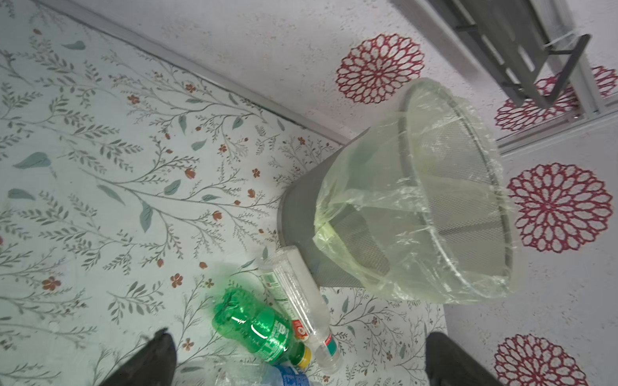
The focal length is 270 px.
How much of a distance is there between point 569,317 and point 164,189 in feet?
2.817

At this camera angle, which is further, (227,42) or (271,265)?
(227,42)

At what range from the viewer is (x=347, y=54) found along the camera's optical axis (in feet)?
1.637

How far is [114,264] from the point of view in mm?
321

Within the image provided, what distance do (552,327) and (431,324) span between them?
254 mm

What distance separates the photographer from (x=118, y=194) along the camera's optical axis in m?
0.346

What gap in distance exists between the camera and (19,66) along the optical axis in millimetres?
319

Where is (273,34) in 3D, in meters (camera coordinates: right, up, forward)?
(-0.063, 0.256, 0.461)

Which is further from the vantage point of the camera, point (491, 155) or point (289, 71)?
point (289, 71)

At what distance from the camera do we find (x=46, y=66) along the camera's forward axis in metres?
0.337

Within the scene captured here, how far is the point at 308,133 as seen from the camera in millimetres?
607

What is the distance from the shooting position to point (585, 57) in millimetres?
476

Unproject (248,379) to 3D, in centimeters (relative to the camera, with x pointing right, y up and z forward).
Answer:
(-8.8, -25.5, 38.0)

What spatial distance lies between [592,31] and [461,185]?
1.078 feet

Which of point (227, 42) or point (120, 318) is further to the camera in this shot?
point (227, 42)

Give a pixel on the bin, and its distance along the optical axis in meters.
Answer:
[299,211], 0.438 meters

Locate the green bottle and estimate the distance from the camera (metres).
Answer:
[254, 331], 0.349 metres

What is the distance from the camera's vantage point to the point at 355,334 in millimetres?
527

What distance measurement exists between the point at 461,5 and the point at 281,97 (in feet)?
1.190
